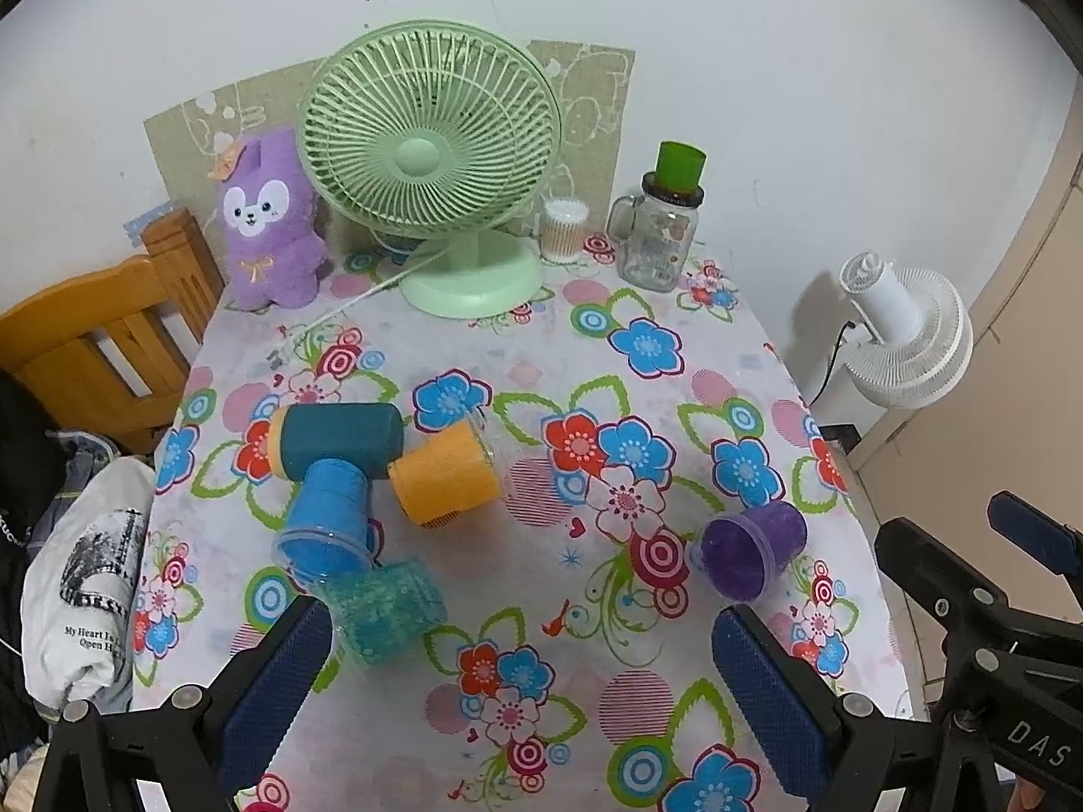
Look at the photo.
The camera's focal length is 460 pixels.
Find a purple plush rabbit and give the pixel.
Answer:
(268,225)
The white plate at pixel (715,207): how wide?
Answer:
no white plate in view
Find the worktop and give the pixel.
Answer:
(739,367)
